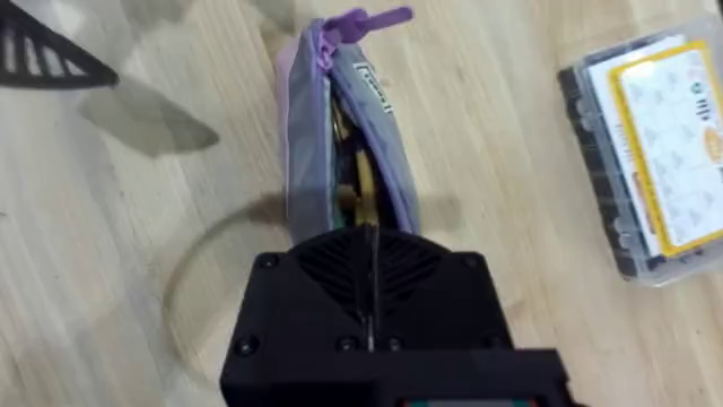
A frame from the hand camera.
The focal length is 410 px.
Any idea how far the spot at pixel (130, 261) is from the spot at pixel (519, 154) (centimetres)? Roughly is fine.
I'd say 32 cm.
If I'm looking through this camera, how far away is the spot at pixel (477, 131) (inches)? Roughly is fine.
Looks like 14 in.
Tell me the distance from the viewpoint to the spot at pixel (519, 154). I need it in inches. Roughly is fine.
Its depth is about 14 in.
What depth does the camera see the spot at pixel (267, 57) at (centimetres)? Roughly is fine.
33 cm.
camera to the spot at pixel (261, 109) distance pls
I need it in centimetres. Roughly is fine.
The spot at pixel (261, 109) sits about 33 cm away.
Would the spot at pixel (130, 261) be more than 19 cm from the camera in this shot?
yep
